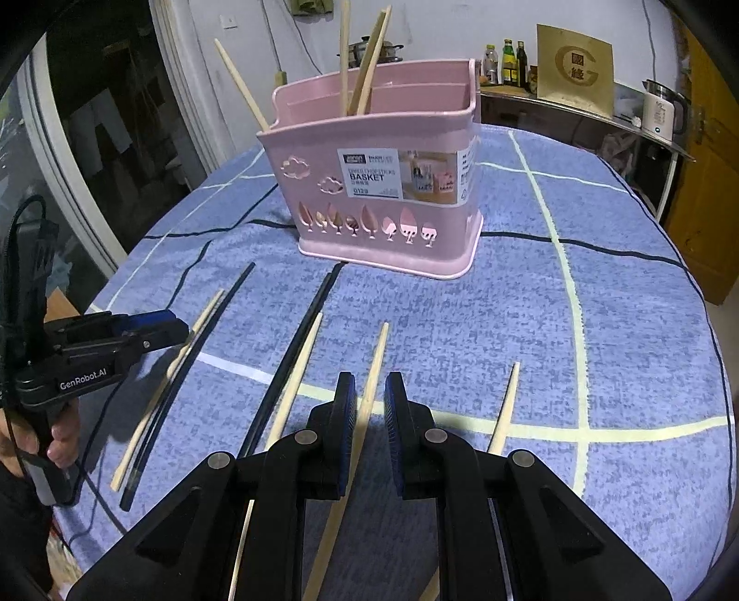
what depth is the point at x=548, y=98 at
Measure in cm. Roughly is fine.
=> 63 centimetres
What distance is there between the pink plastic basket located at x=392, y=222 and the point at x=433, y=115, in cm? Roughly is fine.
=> 8 centimetres
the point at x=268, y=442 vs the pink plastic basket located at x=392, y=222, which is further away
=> the pink plastic basket located at x=392, y=222
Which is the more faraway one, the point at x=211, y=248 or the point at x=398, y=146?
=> the point at x=211, y=248
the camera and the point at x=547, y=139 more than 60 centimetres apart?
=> no
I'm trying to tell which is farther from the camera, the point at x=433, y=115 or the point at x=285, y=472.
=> the point at x=433, y=115
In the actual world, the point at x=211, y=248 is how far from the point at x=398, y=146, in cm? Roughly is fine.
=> 23 centimetres
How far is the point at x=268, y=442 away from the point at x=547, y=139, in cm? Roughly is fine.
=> 55 centimetres
